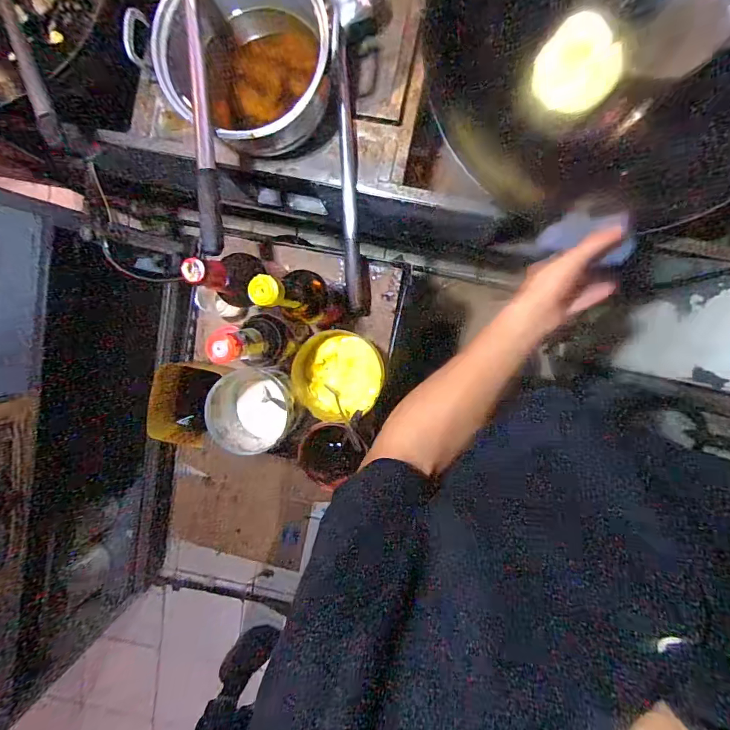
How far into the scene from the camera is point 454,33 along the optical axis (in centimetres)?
60.0

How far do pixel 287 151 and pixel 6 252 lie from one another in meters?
0.583

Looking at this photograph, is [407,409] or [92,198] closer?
[407,409]

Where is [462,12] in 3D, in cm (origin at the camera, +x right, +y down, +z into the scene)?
(13.4, -48.5, 58.8)

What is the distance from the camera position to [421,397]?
0.458 metres

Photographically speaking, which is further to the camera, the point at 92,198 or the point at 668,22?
the point at 92,198

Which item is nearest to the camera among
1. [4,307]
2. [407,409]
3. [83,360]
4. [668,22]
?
[407,409]

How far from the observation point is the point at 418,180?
2.609 ft

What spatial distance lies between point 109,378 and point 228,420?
680 millimetres

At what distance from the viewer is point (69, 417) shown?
968 mm

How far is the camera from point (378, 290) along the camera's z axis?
703mm

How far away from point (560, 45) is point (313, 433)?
662mm

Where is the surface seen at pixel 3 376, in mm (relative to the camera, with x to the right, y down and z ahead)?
(-701, 22, 830)

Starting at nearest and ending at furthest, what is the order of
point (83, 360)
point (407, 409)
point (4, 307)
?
point (407, 409) → point (4, 307) → point (83, 360)

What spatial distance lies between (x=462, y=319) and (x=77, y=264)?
33.58 inches

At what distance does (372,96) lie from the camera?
24.61 inches

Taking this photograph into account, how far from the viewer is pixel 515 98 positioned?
2.084 ft

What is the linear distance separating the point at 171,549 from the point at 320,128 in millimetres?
804

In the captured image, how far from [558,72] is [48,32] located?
799 mm

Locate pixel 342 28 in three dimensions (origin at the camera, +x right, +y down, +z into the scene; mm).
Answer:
(-30, -450, 570)

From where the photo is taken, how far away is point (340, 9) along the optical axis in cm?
56.5

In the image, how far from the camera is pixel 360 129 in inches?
24.82

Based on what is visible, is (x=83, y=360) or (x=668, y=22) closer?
(x=668, y=22)
